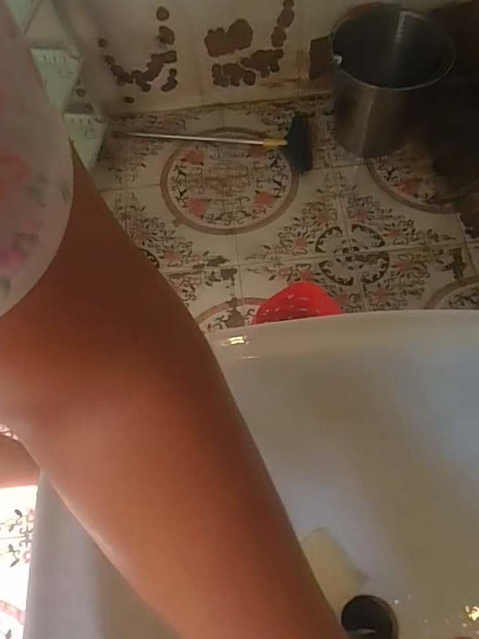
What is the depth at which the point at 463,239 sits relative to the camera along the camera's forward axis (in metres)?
1.23

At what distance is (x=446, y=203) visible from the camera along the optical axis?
1.31 m

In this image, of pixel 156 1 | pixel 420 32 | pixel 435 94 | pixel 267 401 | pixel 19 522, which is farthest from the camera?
pixel 435 94

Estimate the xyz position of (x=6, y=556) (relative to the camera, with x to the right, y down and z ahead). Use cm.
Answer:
(-46.9, 47.7, 96.2)

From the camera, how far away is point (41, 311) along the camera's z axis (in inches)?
6.08

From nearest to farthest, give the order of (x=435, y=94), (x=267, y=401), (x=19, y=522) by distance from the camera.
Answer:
(x=267, y=401) < (x=19, y=522) < (x=435, y=94)

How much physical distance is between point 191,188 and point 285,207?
26.9 cm

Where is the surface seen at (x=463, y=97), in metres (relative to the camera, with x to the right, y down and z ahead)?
(0.670, -0.663, 1.396)

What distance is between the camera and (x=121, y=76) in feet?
4.35

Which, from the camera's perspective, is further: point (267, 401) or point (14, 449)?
point (14, 449)

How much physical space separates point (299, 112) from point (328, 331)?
1.26 metres

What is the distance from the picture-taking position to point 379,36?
1.28 meters

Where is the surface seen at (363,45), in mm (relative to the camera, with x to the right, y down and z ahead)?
(341, -752, 1280)

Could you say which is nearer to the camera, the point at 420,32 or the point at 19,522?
the point at 19,522

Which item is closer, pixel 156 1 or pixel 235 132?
pixel 156 1

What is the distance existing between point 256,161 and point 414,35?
54.1cm

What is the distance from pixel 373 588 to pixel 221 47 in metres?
1.33

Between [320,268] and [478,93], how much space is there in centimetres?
75.6

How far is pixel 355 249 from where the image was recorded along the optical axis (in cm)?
123.8

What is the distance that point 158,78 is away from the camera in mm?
1344

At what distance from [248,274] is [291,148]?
1.438 ft

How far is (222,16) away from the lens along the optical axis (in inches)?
47.76

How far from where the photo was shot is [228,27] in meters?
1.24
